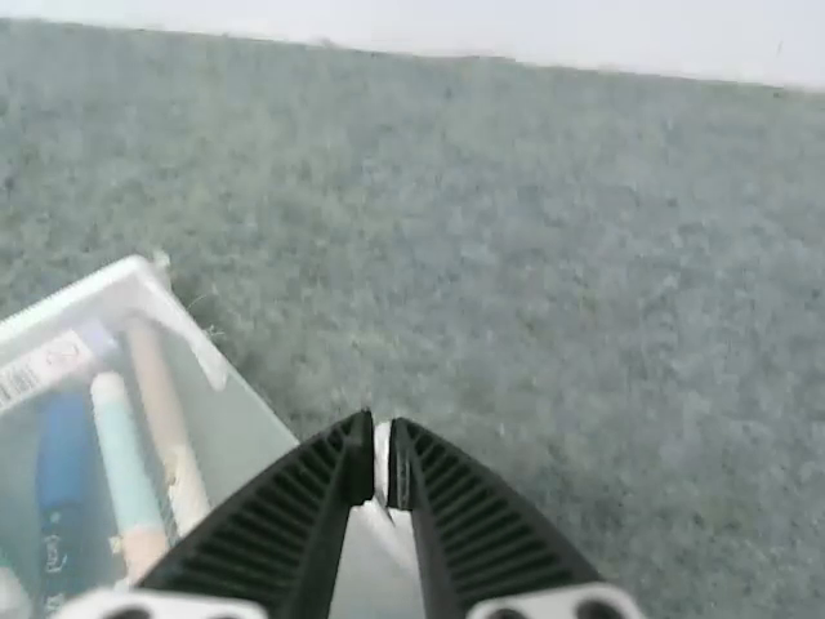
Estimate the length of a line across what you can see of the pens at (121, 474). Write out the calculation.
True size ≈ 1.2 cm
Edge pixels: (107, 478), (144, 470)
Size in pixels = √((144 - 107)² + (478 - 470)²) = 38 px
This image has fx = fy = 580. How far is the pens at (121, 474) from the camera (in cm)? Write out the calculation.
Distance from the camera = focal length · true size / size in pixels = 580 · 1.2 / 38 = 18.3 cm
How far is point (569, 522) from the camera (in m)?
0.196
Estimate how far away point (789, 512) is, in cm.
21.0
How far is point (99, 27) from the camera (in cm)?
37.9
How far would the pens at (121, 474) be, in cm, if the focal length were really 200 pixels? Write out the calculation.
Distance from the camera = focal length · true size / size in pixels = 200 · 1.2 / 38 = 6.3 cm
